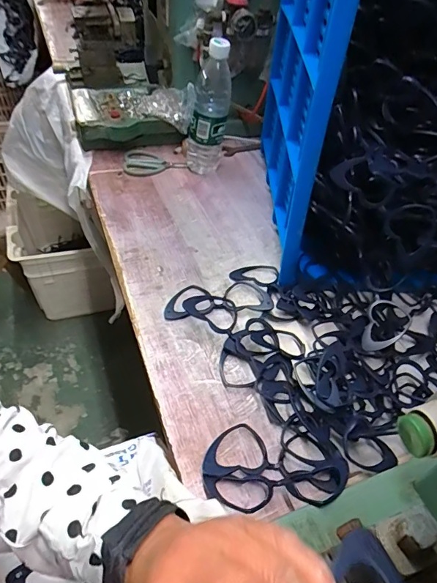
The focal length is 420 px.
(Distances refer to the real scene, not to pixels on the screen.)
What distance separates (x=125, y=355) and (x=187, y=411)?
1.15 m

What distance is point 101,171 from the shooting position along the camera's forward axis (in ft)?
2.70

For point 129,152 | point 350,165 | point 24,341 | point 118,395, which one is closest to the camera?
point 350,165

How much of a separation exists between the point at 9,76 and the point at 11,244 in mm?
935

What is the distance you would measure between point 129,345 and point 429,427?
1.47 m

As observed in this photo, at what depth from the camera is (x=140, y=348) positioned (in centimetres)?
54.4

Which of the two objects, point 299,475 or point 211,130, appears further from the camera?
point 211,130

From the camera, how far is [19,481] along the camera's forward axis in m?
0.28

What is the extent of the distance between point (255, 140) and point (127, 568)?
2.896 ft

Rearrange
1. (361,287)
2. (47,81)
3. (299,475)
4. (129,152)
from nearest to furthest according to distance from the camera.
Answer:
(299,475)
(361,287)
(129,152)
(47,81)

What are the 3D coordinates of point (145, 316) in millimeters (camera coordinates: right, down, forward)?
(-99, 35, 575)

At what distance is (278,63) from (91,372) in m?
1.00

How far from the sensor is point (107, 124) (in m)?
0.80

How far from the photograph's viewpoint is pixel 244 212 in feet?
2.52

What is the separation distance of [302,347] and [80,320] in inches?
43.82

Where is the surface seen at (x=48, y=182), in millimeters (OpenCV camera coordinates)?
(-484, -311, 1226)

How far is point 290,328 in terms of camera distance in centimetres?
58.9

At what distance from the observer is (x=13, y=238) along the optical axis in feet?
4.18

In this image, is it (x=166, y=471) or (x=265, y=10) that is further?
(x=265, y=10)

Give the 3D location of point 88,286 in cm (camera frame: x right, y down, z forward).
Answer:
(-42.2, -1.4, 138.0)

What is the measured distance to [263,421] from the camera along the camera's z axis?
0.49 m

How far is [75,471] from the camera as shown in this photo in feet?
0.94

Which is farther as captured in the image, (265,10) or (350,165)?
(265,10)
